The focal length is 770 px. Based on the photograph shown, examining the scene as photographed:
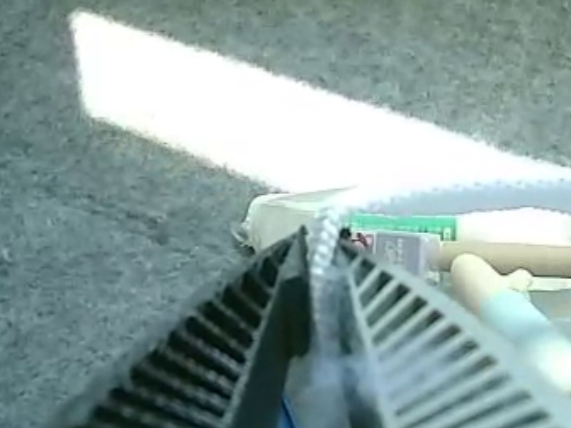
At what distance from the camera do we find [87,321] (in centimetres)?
30.9

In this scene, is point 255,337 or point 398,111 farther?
point 398,111

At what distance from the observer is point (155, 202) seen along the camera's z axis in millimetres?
326

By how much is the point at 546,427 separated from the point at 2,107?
308 mm

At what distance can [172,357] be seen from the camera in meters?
0.097

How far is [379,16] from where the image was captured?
361 millimetres

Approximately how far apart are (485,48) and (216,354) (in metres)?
0.293

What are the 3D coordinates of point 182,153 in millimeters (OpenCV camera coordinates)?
(-44, -26, 335)

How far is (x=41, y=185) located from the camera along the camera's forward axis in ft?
1.078

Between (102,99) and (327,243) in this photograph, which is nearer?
(327,243)

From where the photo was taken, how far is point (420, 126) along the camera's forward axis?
1.116 ft

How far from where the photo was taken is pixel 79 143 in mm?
336

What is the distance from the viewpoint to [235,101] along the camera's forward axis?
0.344 m

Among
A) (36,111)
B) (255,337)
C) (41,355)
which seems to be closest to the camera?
(255,337)

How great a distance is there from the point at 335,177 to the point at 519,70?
105 mm

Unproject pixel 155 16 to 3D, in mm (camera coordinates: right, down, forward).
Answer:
(-61, -93, 360)

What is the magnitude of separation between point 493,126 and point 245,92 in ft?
0.373
